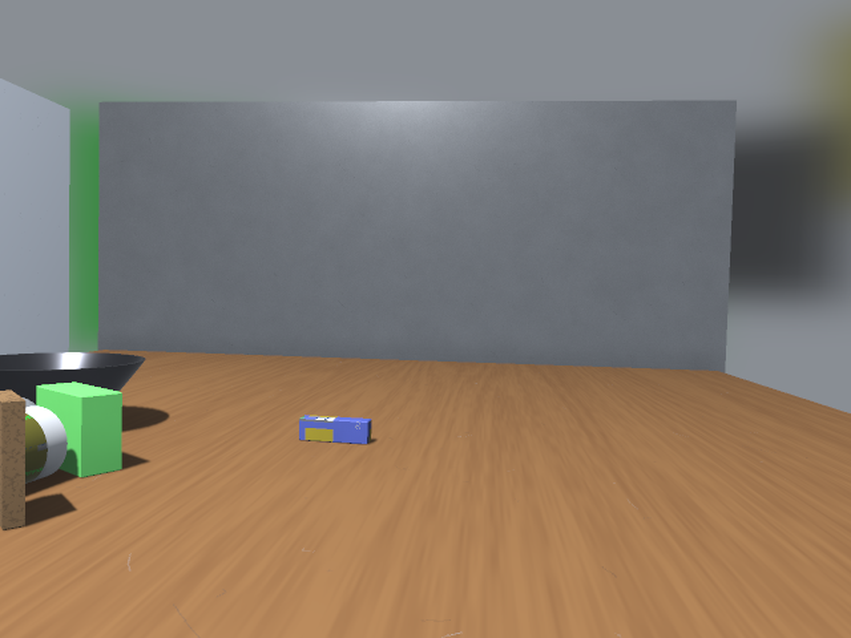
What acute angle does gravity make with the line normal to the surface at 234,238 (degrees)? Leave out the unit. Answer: 90
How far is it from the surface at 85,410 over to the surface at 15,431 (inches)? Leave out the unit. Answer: 3.3
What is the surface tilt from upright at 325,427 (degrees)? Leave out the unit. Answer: 1
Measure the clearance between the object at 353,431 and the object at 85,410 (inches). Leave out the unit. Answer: 5.2
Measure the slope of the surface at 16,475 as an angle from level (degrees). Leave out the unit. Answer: 90
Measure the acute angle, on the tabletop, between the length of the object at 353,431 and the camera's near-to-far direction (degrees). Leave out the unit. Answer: 80
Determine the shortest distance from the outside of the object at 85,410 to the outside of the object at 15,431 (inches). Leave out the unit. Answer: 2.1
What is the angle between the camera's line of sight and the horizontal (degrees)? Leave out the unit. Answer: 2
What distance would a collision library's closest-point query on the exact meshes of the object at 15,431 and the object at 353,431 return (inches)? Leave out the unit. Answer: 7.9
